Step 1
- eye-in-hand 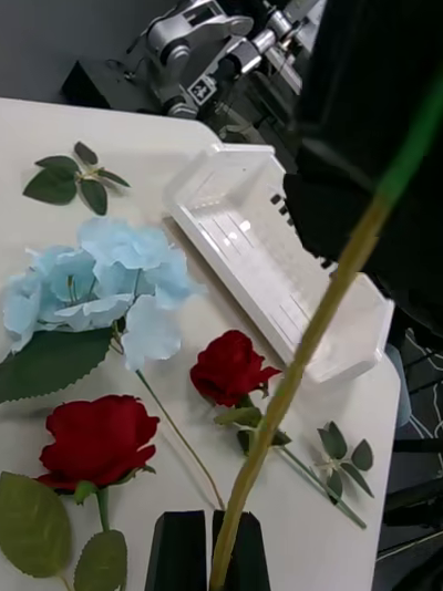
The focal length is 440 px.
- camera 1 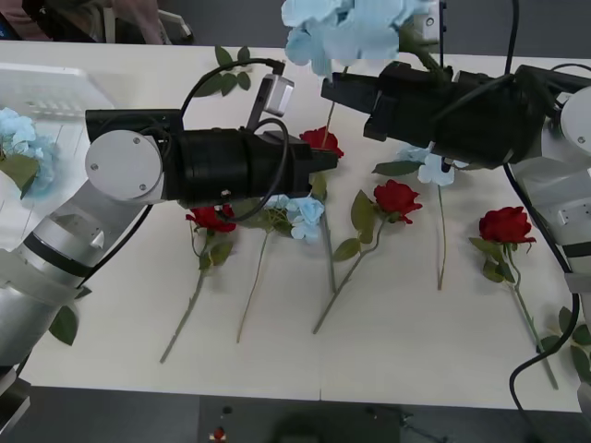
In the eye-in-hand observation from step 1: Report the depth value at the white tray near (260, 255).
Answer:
It's about 30.2in away.
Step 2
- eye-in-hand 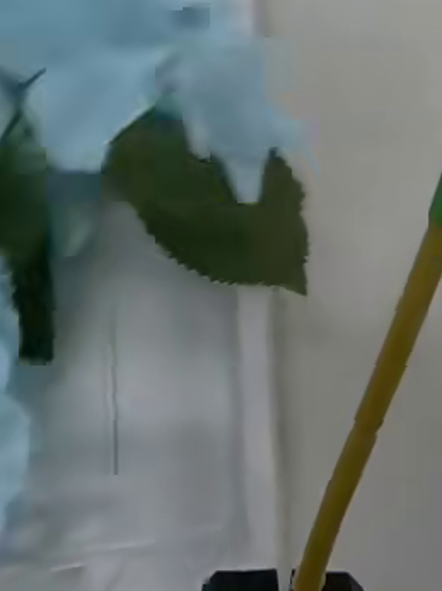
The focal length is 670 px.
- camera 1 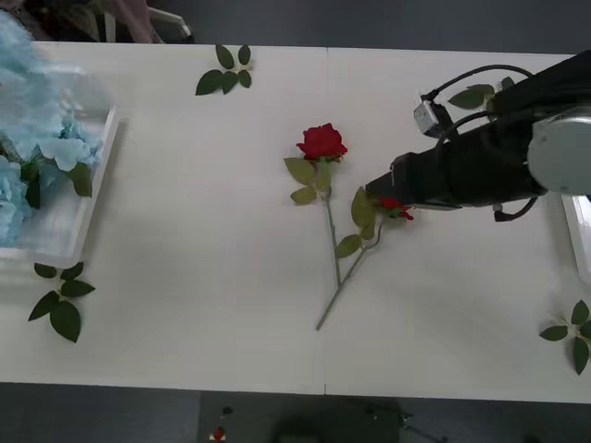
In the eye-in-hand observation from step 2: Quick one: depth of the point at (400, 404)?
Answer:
It's about 13.3in away.
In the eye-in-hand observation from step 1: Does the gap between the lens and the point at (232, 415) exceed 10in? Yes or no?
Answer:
Yes
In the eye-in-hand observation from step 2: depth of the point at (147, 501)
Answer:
12.5in from the camera.
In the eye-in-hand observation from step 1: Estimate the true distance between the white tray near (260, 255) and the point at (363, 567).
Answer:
It's about 19.0in.
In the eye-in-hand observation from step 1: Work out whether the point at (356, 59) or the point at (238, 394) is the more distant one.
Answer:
Probably the point at (238, 394).
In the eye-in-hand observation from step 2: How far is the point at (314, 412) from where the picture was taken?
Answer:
I'd say 13.2in.
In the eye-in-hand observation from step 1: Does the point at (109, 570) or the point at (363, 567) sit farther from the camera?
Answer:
The point at (363, 567), by depth.
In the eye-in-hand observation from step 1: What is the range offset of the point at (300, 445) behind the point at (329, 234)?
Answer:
The point at (300, 445) sits 16.5in further back.
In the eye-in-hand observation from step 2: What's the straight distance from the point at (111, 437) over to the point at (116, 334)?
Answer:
About 1.9in, straight-line.
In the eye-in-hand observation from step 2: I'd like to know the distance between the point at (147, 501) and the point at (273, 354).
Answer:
Estimated: 3.6in.
